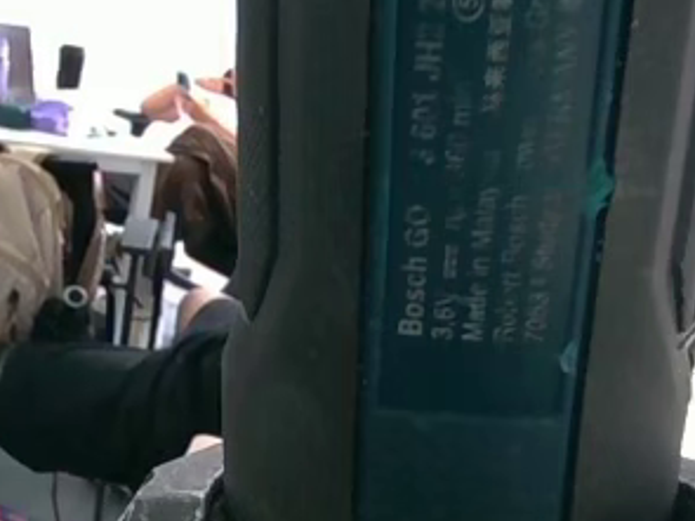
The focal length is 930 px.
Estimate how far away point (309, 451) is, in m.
0.07
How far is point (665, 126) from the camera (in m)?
0.06
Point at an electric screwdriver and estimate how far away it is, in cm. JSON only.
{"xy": [481, 123], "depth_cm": 5.9}
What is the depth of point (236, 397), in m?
0.07
